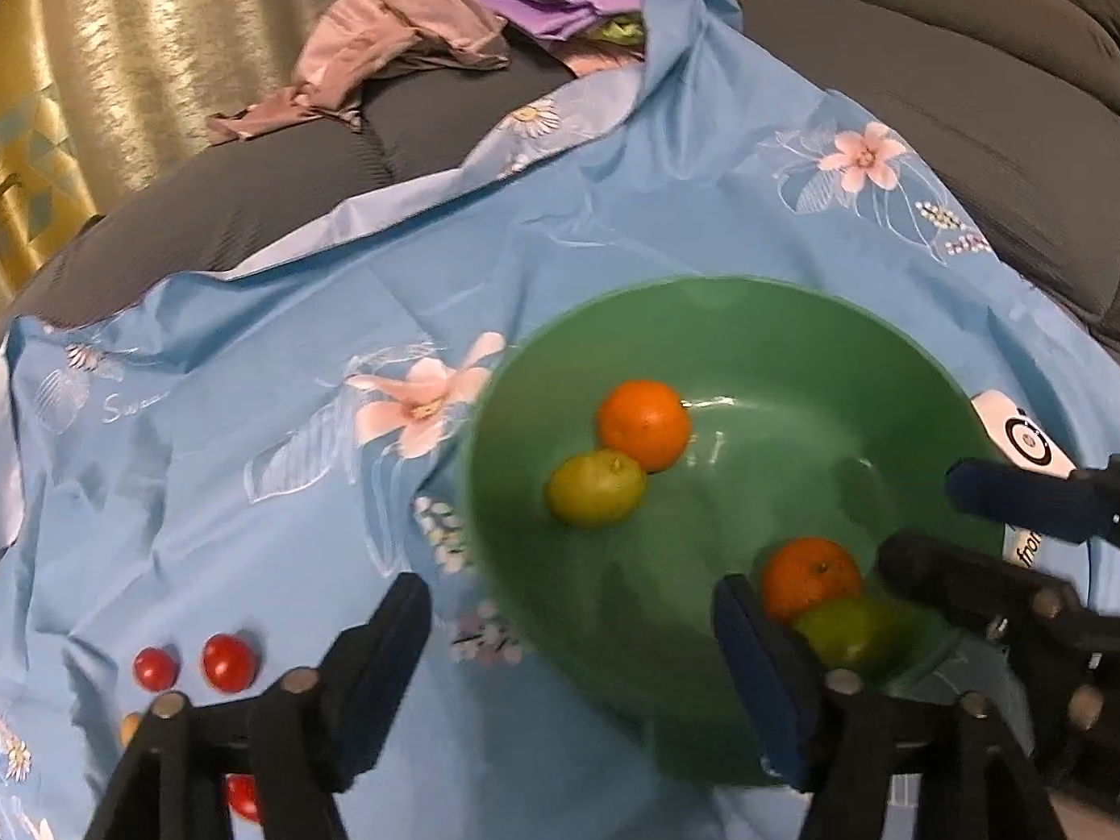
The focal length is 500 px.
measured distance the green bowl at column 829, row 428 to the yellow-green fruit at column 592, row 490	13.4 cm
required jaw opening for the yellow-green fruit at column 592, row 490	4.3 cm
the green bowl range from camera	23.8 cm
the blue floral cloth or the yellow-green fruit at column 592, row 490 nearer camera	the yellow-green fruit
